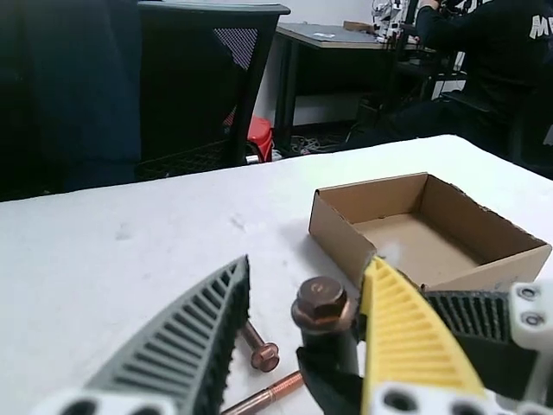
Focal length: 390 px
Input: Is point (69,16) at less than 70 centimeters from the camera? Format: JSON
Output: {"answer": true}
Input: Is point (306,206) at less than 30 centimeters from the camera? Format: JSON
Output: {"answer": false}
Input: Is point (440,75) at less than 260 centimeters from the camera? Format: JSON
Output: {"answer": true}
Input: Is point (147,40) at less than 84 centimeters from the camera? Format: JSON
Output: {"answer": true}
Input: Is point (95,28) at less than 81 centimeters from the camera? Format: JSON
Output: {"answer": true}
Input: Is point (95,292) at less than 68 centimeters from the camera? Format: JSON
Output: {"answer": true}
